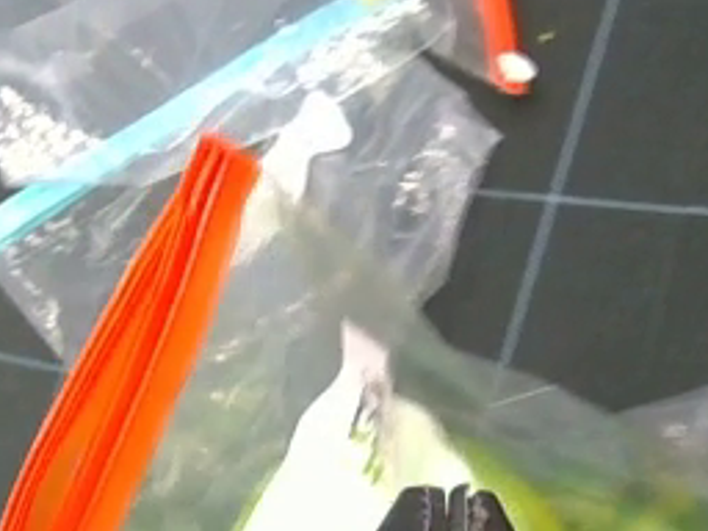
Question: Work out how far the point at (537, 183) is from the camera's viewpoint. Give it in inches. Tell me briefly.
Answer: The distance from the camera to the point at (537, 183) is 17.2 inches.

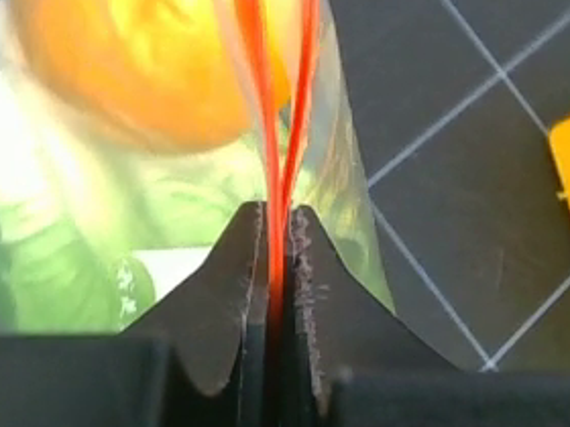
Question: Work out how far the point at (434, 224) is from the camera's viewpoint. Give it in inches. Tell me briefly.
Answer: The distance from the camera to the point at (434, 224) is 15.4 inches.

